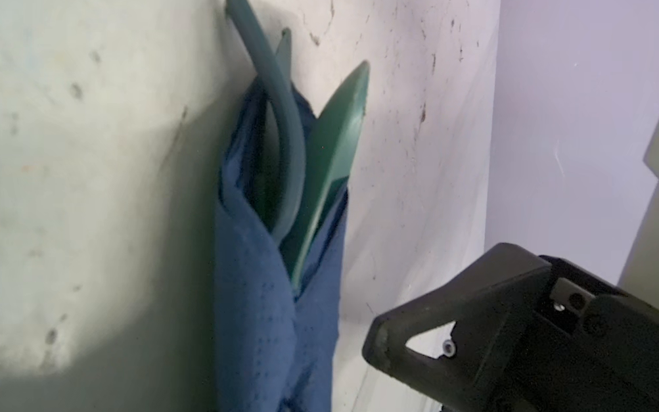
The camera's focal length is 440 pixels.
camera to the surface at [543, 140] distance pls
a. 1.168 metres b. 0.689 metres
b.
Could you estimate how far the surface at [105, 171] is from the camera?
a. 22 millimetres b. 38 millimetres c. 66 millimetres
c.
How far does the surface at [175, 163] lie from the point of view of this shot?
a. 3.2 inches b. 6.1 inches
a.
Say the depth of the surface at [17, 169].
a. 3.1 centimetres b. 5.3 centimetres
b.
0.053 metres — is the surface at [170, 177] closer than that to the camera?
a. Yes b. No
b.
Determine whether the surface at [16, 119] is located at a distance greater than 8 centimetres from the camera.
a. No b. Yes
a.
